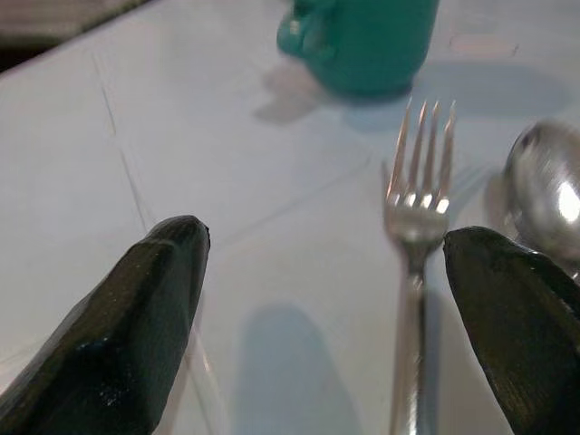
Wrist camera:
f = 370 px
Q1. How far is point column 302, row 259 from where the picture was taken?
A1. 13.2 cm

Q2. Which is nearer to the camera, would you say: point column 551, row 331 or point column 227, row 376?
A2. point column 551, row 331

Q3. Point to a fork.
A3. column 416, row 236

